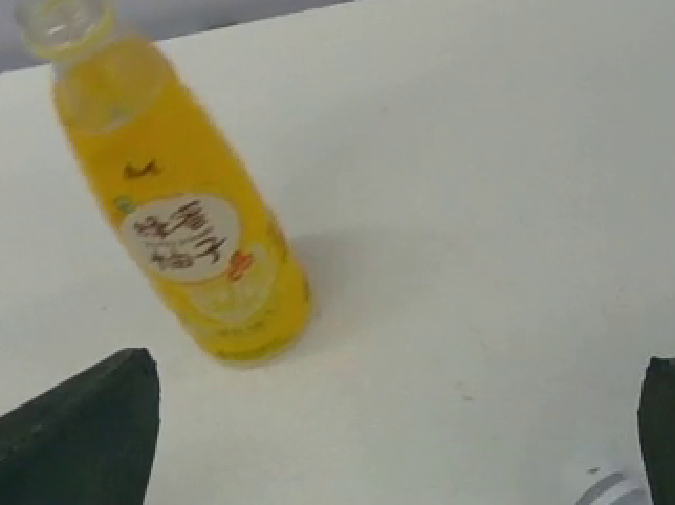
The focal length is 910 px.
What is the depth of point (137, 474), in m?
0.14
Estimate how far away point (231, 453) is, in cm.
44.5
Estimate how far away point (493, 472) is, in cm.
41.6
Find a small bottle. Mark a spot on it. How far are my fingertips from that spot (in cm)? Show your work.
Where the fingertips would meet: pixel (396, 370), depth ≈ 14.9 cm
Small bottle: pixel (170, 185), depth ≈ 35.0 cm
Forward = object depth - fingertip depth = 35.0 - 14.9 = 20.1 cm
Right of the fingertips ≈ -9.1 cm
Down from the fingertips ≈ -4.6 cm
Distance = √(forward² + right² + down²) = √(20.1² + (-9.1)² + (-4.6)²) = 22.5 cm
